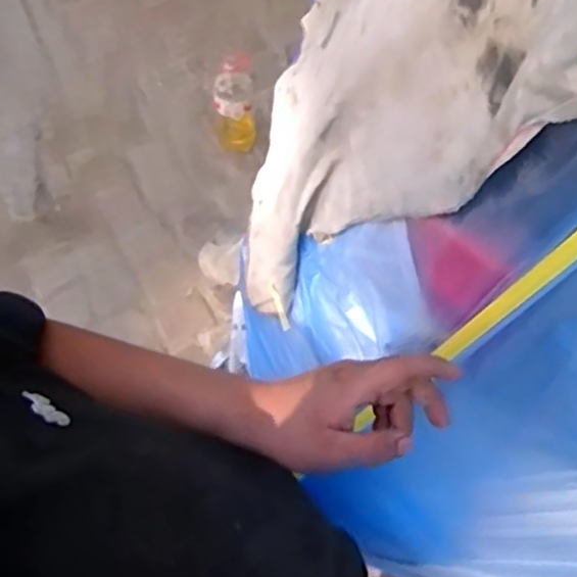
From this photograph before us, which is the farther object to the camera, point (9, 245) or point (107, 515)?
point (9, 245)

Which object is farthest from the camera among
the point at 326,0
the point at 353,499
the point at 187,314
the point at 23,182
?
the point at 23,182

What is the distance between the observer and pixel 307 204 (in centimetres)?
71.5

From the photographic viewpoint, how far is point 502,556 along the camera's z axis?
2.626 ft

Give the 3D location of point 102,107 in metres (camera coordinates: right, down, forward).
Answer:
(-0.546, -0.532, 2.023)

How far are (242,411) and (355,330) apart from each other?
207 millimetres

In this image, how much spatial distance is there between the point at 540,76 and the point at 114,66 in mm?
1912

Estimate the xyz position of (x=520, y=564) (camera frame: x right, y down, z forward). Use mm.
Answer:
(274, 325, 803)

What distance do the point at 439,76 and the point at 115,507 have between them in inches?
15.27

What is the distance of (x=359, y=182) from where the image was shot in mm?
613

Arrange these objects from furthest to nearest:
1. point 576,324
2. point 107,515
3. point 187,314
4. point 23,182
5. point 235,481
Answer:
point 23,182
point 187,314
point 576,324
point 235,481
point 107,515

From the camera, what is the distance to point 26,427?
13.35 inches

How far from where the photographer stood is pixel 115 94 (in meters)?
2.024

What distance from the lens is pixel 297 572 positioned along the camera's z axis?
1.457ft

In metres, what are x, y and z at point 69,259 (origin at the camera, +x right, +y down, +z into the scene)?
(-0.577, -0.076, 1.822)

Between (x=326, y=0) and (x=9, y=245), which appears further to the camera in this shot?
(x=9, y=245)

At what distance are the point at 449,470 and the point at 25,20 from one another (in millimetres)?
2048

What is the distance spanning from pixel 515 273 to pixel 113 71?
1851mm

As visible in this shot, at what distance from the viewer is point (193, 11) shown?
85.39 inches

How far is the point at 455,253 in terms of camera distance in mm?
535

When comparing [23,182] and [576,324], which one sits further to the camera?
[23,182]

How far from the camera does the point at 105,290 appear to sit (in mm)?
1776

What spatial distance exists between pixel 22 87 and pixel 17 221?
47.8 centimetres
